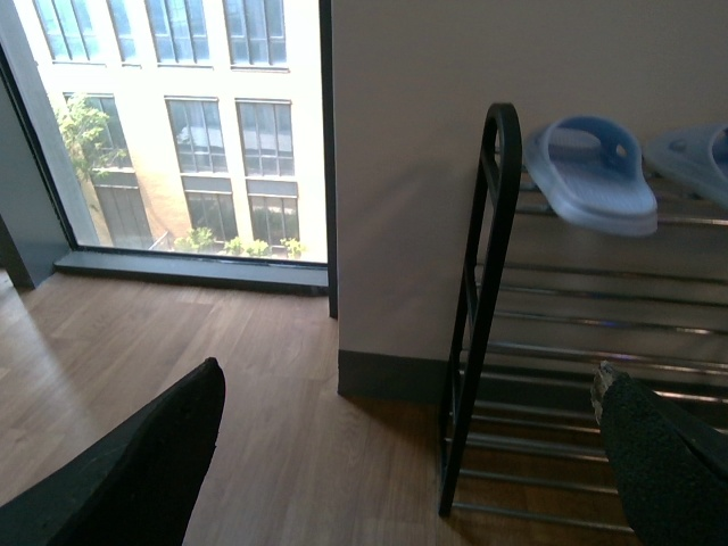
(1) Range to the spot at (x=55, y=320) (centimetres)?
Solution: Roughly 102.7 centimetres from the viewpoint.
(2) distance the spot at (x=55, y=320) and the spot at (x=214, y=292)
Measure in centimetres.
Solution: Roughly 35.5 centimetres in a straight line.
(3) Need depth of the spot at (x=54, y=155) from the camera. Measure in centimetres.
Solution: The camera is 107.6 centimetres from the spot at (x=54, y=155).
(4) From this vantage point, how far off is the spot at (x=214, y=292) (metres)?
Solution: The depth is 1.106 metres.
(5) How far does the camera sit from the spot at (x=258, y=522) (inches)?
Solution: Approximately 24.4 inches.
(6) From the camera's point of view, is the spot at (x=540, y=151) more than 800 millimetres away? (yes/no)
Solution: no
